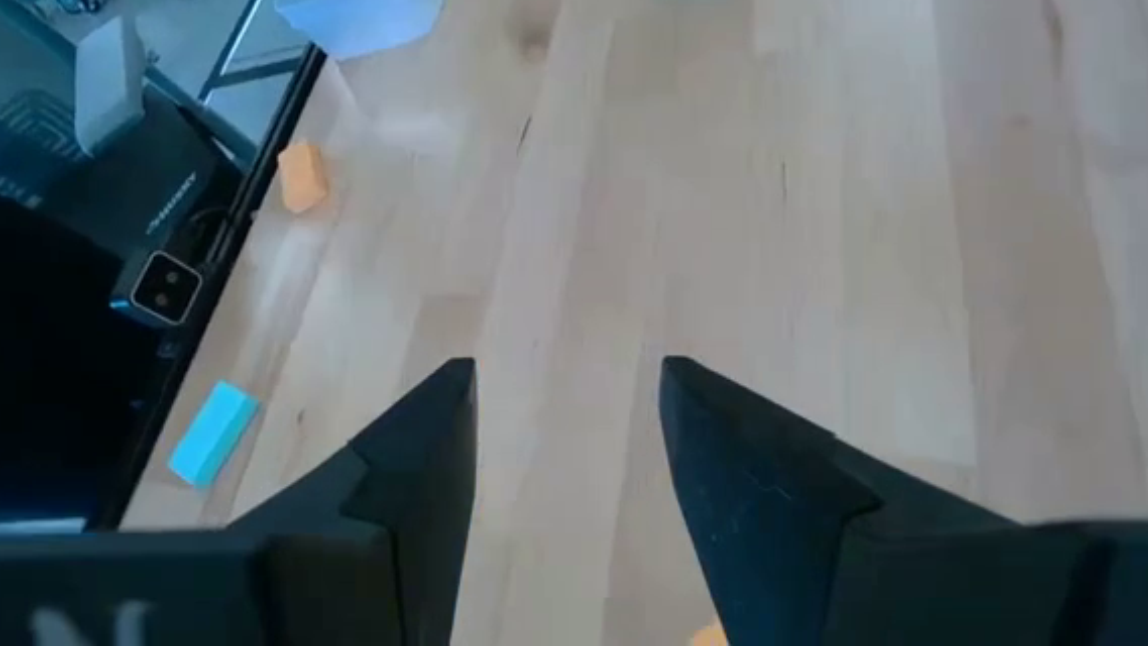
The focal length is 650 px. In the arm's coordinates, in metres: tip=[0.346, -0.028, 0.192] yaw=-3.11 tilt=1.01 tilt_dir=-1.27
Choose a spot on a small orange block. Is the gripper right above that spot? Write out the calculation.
Small orange block: pixel (303, 174)
Spot straight below the gripper: (736, 586)
Error right in the image ≈ -0.262 m
Error up in the image ≈ 0.303 m
Image right, in the arm's axes = (cos(yaw), sin(yaw)) = (cos(-3.11), sin(-3.11)) = (-1.000, -0.032)
Image up, in the arm's axes = (-sin(yaw), cos(yaw)) = (0.032, -1.000)
Move = error right × image right + error up × image up = -0.262 × (-1.000, -0.032) + 0.303 × (0.032, -1.000) = (0.272, -0.295) m
Goal = tip + move = (0.346, -0.028) + (0.272, -0.295) = (0.618, -0.323) m
Distance to move = √(0.272² + (-0.295)²) = 0.401 m
Lined up (within 0.02 m)? 0.401 ≥ 0.02, so no
